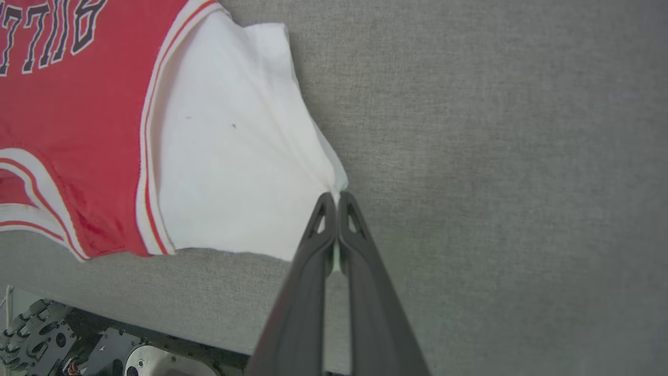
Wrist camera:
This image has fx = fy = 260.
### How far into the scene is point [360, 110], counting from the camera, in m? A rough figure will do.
about 0.14 m

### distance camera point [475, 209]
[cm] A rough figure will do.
about 13 cm

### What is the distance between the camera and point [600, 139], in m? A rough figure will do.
about 0.12 m

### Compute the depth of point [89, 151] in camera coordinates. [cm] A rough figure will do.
about 16 cm

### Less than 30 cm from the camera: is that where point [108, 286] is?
yes

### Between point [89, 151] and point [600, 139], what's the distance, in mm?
about 299 mm

